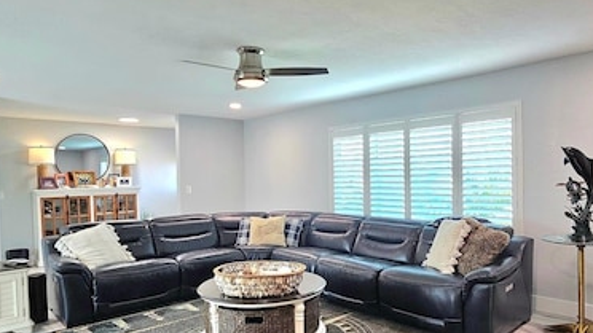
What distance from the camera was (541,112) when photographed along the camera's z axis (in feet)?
12.7

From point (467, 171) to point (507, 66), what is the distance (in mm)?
1160

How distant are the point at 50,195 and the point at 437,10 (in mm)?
7070

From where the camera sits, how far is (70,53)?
3.75m

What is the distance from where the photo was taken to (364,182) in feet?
18.5

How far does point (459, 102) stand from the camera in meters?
4.56

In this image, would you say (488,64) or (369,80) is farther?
(369,80)

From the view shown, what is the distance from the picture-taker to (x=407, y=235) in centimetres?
441

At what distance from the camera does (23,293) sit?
3961 millimetres

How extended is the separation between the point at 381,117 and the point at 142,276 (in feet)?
11.2

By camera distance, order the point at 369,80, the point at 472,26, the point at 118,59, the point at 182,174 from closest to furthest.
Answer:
1. the point at 472,26
2. the point at 118,59
3. the point at 369,80
4. the point at 182,174

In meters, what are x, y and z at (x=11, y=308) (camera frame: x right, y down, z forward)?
(-2.54, 1.29, 3.90)

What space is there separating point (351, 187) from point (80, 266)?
3.40 meters

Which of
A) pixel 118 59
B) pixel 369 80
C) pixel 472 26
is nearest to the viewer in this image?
pixel 472 26

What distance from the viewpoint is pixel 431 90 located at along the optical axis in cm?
486

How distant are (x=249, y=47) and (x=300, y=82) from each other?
134cm

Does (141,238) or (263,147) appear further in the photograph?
(263,147)

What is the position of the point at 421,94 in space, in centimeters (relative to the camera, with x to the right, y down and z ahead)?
(154, -87, 497)

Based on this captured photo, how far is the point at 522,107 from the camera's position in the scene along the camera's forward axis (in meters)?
4.02

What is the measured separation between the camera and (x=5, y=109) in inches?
260

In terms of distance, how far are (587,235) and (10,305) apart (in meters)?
5.04

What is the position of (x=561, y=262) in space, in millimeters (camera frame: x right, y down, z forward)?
(2575, 926, 3728)

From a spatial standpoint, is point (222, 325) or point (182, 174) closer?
point (222, 325)
